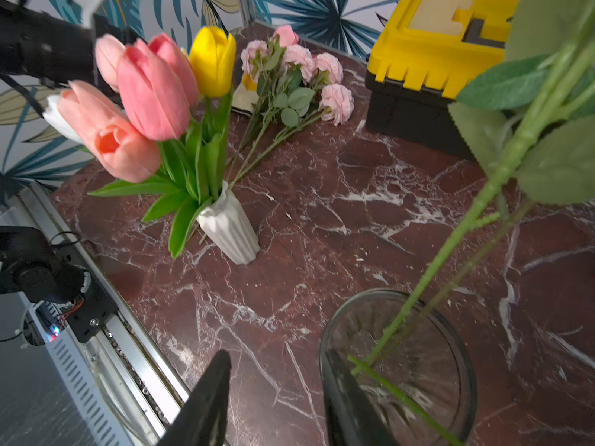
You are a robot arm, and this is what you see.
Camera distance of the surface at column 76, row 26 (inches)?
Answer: Around 9 inches.
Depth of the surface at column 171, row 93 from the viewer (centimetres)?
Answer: Around 13 centimetres.
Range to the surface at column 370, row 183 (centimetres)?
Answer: Around 49 centimetres.
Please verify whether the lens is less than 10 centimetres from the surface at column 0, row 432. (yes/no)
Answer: No.
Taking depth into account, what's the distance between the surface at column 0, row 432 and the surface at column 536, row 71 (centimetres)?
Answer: Around 69 centimetres.
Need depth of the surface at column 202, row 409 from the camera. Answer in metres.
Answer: Around 0.07 metres.
